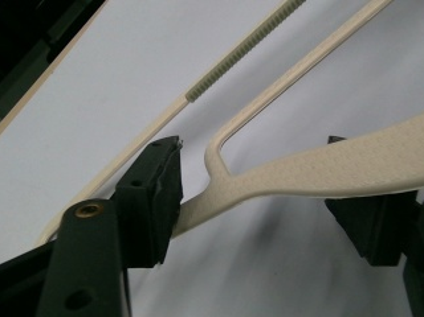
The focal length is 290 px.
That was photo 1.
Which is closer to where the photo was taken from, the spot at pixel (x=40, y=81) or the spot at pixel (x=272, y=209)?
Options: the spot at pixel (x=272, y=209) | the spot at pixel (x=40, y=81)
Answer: the spot at pixel (x=272, y=209)
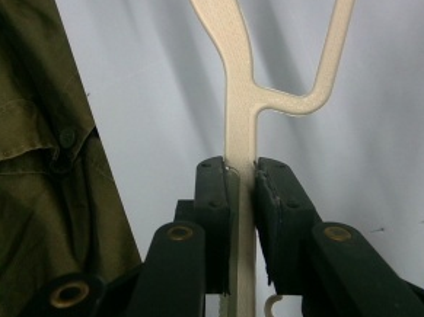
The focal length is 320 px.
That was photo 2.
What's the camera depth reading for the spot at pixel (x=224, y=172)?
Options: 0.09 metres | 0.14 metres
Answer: 0.09 metres
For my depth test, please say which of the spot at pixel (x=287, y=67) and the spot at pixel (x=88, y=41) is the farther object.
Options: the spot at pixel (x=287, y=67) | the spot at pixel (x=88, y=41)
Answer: the spot at pixel (x=88, y=41)
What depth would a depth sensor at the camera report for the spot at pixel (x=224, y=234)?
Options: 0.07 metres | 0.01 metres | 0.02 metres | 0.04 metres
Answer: 0.07 metres
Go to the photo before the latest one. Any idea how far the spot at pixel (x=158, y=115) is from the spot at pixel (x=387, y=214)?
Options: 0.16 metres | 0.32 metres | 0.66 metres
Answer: 0.16 metres
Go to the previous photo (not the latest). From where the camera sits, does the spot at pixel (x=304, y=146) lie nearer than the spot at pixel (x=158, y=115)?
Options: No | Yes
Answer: Yes
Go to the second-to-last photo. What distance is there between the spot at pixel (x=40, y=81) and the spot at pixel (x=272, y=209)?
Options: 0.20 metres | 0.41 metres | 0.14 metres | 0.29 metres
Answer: 0.41 metres
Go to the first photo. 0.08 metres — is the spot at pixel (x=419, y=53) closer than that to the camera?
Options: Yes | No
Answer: No
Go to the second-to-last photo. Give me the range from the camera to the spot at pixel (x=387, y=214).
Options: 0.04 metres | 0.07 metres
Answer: 0.07 metres
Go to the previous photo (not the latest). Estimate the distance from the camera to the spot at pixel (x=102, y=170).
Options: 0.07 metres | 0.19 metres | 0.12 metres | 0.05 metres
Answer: 0.19 metres
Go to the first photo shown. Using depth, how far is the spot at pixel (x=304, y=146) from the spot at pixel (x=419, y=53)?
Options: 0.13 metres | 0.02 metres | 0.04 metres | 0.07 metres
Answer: 0.07 metres
